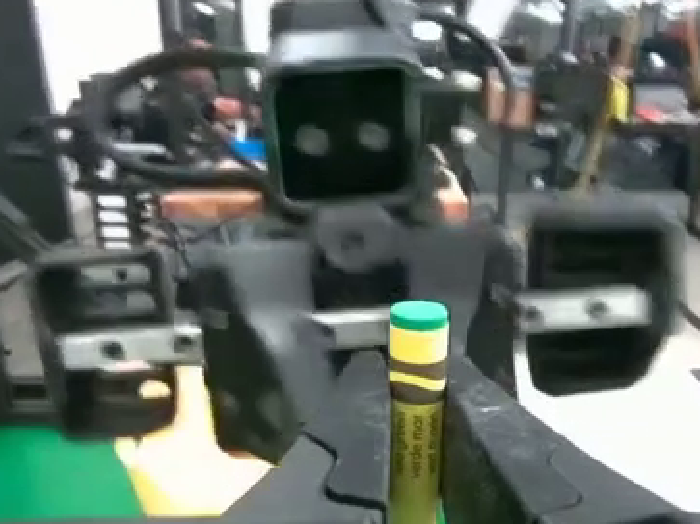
Depth to the yellow-green crayon seen at <419, 413>, please.
[A] 13 cm
[B] 9 cm
=> [B] 9 cm
What's the camera depth reading for the surface at <639, 170>?
[A] 1467 cm
[B] 986 cm
[C] 445 cm
[D] 663 cm
=> [C] 445 cm
In this image, which is closer: the surface at <564, 143> or the surface at <689, 490>?
[A] the surface at <564, 143>
[B] the surface at <689, 490>
=> [B] the surface at <689, 490>
Could you figure out which of the surface at <220, 347> and the surface at <652, 390> is farther away?
[A] the surface at <652, 390>
[B] the surface at <220, 347>
=> [A] the surface at <652, 390>
Does the gap between the lens and the surface at <263, 278> exceed 24 cm?
[A] Yes
[B] No
=> [B] No
What is the distance between the surface at <664, 276> and the yellow-green crayon seen at <419, 413>, measured point to point?
[A] 12 cm
[B] 8 cm
=> [A] 12 cm
Does the surface at <664, 276> lie beyond 40 cm of the camera?
[A] No
[B] Yes
=> [A] No
how far away is the surface at <263, 278> from the surface at <689, 490>
[A] 75 cm
[B] 35 cm
[C] 163 cm
[D] 16 cm
=> [B] 35 cm
